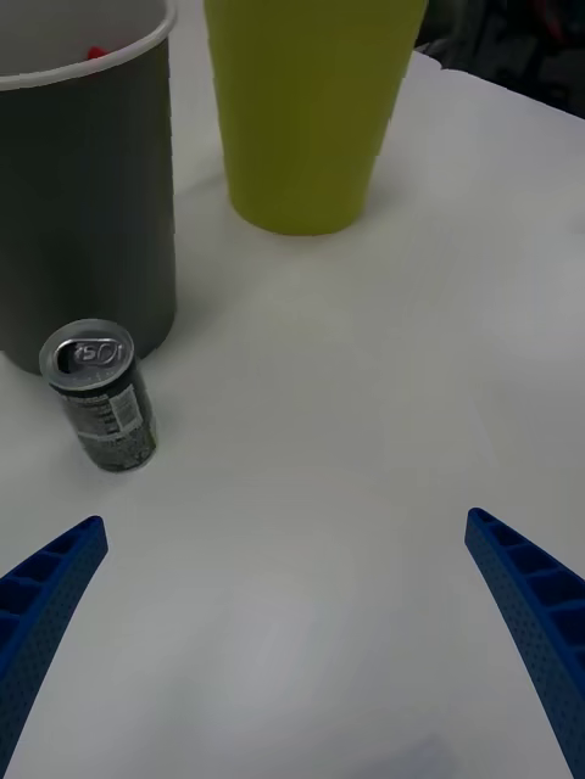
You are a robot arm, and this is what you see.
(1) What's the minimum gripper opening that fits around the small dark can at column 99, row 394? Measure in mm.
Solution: About 49 mm
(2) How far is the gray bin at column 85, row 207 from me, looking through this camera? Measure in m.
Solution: About 0.270 m
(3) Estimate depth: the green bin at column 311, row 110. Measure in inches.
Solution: About 15.9 in
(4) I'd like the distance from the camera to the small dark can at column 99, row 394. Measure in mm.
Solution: About 270 mm
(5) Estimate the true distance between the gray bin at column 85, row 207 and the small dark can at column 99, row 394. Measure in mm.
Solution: About 107 mm
